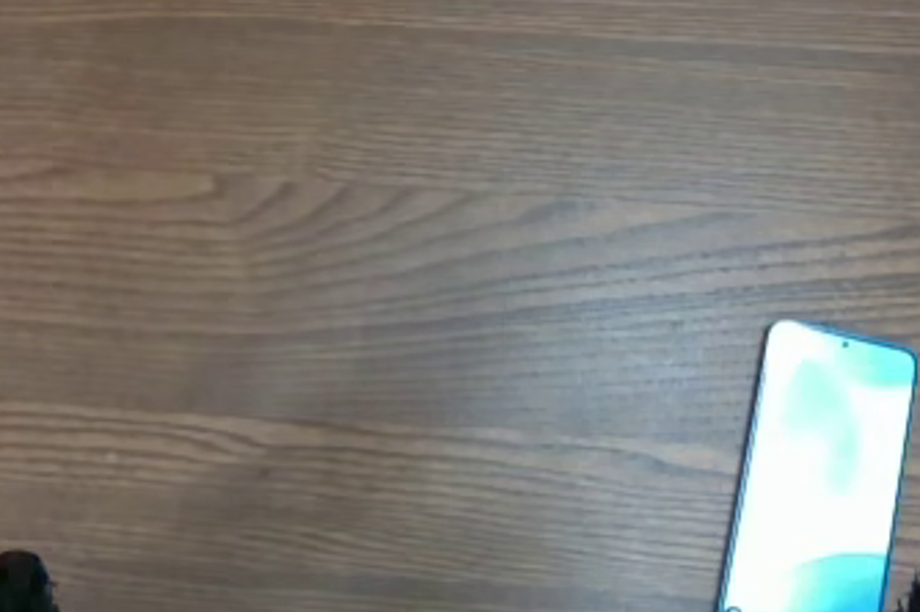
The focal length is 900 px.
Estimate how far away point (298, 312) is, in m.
0.452
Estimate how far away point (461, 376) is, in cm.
44.6
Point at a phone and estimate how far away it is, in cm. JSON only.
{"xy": [813, 516], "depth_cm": 42.9}
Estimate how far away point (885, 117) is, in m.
0.475
